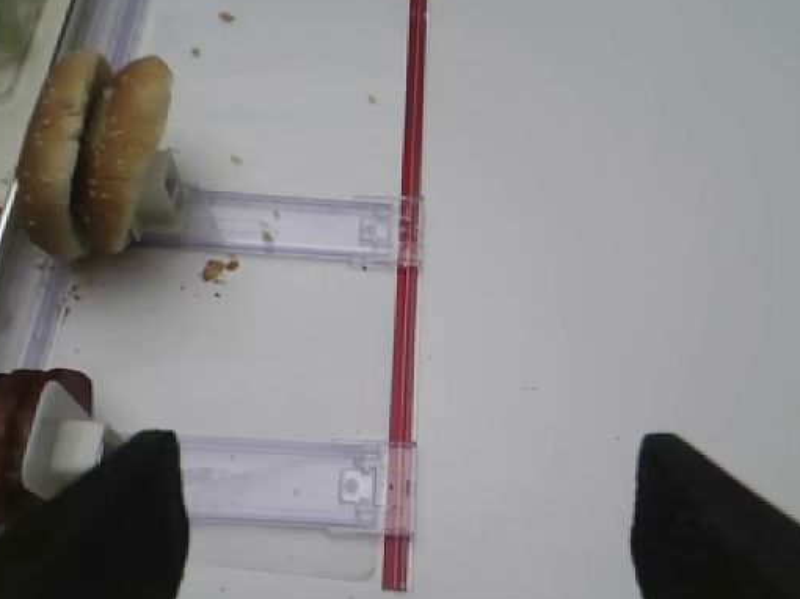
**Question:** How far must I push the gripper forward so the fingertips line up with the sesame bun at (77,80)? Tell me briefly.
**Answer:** About 21.7 cm, forward only.

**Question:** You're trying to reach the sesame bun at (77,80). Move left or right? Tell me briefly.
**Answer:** left

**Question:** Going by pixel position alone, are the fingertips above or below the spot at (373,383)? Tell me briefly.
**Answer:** In the picture, the fingertips are below the spot at (373,383).

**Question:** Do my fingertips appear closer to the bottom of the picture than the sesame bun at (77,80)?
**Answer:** Yes.

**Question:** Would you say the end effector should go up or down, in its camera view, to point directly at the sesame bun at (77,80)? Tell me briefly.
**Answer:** Go up to aim at the sesame bun at (77,80).

